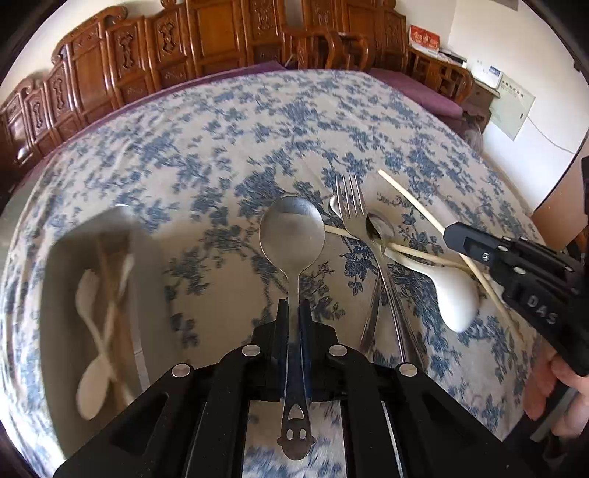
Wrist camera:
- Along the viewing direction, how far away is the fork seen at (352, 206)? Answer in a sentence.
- The fork seen at (352, 206) lies at roughly 20.4 cm from the camera.
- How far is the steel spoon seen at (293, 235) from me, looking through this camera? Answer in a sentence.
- From the look of it, the steel spoon seen at (293, 235) is 14.3 cm from the camera.
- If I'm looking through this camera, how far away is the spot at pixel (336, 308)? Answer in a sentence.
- The estimated depth of the spot at pixel (336, 308) from the camera is 16.0 cm.
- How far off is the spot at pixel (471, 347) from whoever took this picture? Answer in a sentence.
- The estimated depth of the spot at pixel (471, 347) from the camera is 13.8 cm.
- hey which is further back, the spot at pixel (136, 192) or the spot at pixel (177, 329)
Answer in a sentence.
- Seen from the camera, of the spot at pixel (136, 192) and the spot at pixel (177, 329) the further one is the spot at pixel (136, 192).
